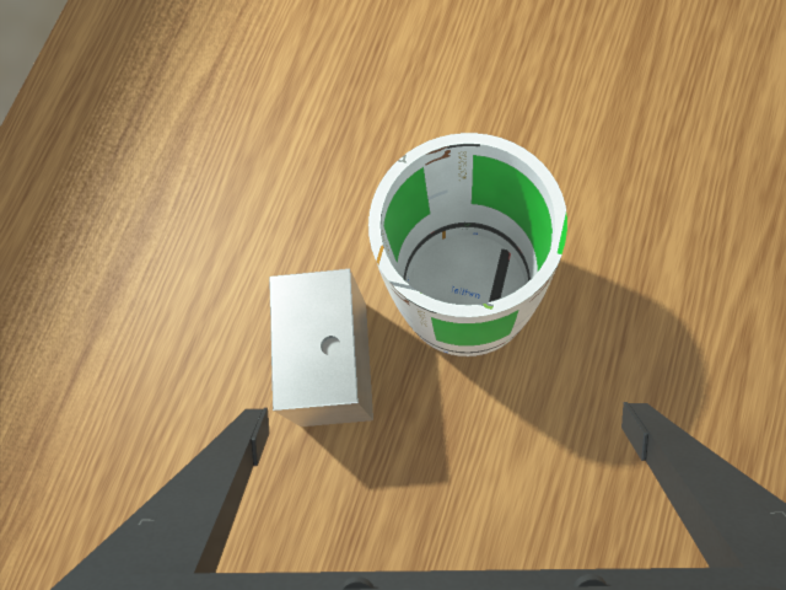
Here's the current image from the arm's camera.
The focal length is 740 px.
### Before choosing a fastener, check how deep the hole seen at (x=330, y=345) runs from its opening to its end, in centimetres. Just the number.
0.4

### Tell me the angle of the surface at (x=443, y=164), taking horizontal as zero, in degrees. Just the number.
89

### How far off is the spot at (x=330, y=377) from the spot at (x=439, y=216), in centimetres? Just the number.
10.2

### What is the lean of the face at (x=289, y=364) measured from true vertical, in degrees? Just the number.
90

